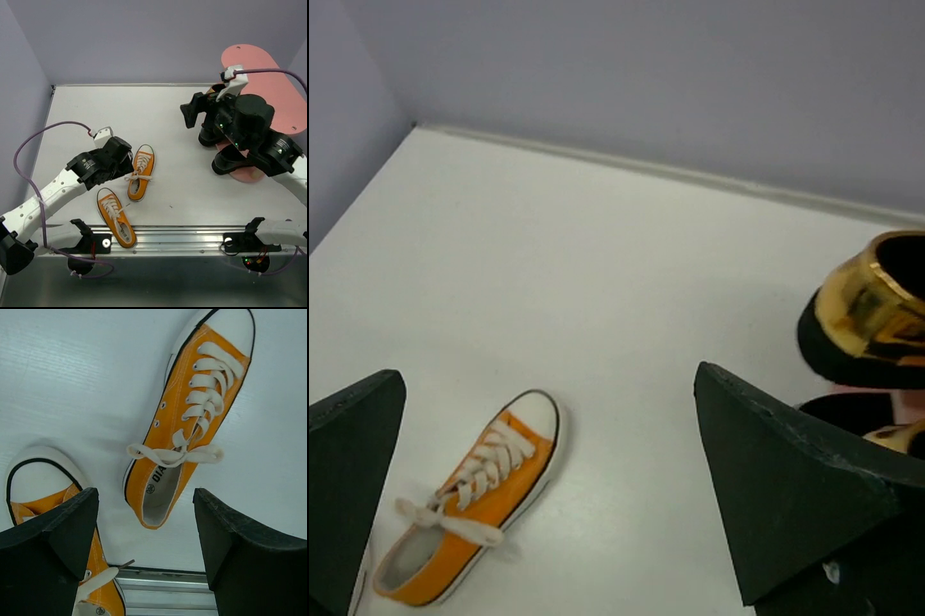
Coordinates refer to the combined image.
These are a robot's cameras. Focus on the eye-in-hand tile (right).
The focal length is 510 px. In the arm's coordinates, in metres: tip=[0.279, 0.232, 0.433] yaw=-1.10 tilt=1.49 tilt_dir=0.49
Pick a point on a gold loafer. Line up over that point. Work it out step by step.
Gold loafer: at (890, 314)
Where the gripper would land: (645, 576)
Error right in the image ≈ 0.163 m
Error up in the image ≈ 0.086 m
Image right, in the arm's axes = (cos(yaw), sin(yaw)) = (cos(-1.10), sin(-1.10)) = (0.454, -0.891)
Image up, in the arm's axes = (-sin(yaw), cos(yaw)) = (0.891, 0.454)
Move = error right × image right + error up × image up = 0.163 × (0.454, -0.891) + 0.086 × (0.891, 0.454) = (0.151, -0.106) m
Target = tip + move = (0.279, 0.232) + (0.151, -0.106) = (0.430, 0.126) m
Distance to move = √(0.151² + (-0.106)²) = 0.184 m
Lined up before the move (within 0.02 m)? 0.184 ≥ 0.02, so no
